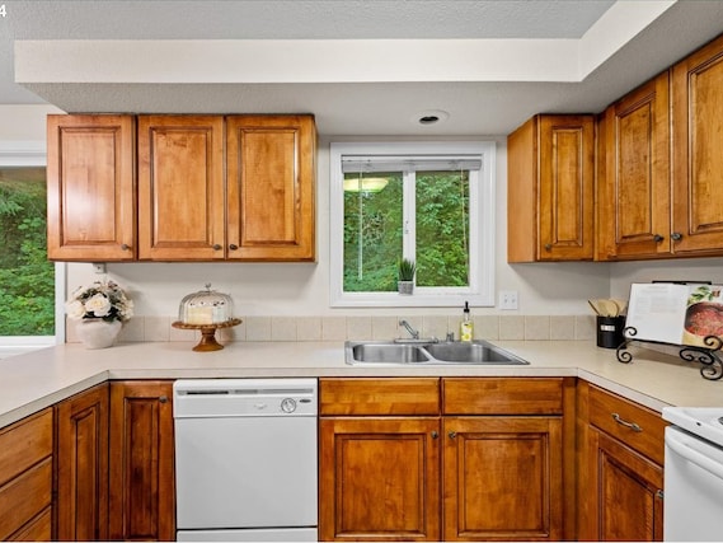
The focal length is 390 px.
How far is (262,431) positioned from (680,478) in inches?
55.8

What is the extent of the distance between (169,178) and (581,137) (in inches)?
84.2

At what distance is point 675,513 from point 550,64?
1.70 m

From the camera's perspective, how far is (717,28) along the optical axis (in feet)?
4.44

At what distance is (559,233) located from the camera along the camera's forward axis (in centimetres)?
207

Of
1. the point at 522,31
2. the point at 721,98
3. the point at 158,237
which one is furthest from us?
the point at 158,237

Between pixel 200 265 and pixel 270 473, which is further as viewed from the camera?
pixel 200 265

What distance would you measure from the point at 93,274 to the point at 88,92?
1058 millimetres

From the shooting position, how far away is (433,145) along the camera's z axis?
7.77 ft

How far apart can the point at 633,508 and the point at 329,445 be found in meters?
1.13

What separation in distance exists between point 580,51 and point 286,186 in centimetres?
146

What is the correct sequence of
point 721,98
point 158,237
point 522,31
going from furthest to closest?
1. point 158,237
2. point 522,31
3. point 721,98

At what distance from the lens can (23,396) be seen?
1290 millimetres

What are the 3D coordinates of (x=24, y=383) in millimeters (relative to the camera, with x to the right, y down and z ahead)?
(-1263, 419, 1439)

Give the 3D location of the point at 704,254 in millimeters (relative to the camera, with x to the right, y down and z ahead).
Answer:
(1331, -64, 1540)

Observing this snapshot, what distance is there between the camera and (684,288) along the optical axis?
5.60 ft

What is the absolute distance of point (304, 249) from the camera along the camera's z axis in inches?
78.9

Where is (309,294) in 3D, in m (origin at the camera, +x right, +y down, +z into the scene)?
(-0.32, 0.14, 2.36)

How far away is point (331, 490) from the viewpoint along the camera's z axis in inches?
66.7

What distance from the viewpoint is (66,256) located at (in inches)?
77.7

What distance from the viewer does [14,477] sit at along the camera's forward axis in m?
1.18

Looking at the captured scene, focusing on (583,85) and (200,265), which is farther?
(200,265)

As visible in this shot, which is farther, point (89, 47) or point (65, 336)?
point (65, 336)
